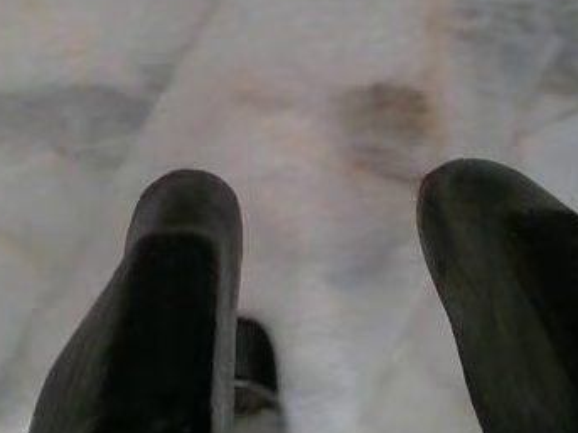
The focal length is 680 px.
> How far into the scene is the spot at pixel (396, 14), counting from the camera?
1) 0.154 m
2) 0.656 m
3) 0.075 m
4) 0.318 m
2
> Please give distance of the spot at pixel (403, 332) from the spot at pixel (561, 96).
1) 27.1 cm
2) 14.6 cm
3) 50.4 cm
1
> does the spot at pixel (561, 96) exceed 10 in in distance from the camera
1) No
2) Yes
2
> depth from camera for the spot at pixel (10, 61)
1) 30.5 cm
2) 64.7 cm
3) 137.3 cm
2
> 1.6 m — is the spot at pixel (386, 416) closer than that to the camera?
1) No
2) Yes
2
